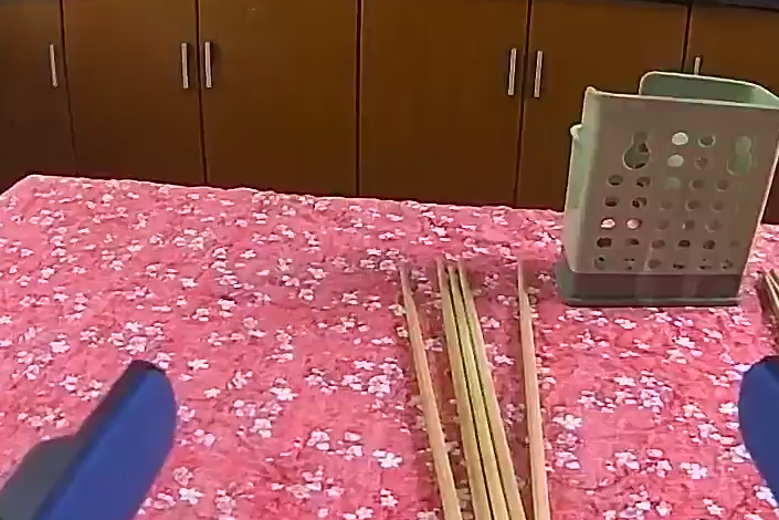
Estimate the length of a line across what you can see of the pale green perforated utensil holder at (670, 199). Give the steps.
True span ≈ 15.0 cm
Edges: (658, 306), (687, 76)
Span in pixels = sqrt((687 - 658)^2 + (306 - 76)^2) = 232 px
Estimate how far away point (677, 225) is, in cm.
40.4
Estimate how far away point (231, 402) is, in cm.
31.0
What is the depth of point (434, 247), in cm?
48.5
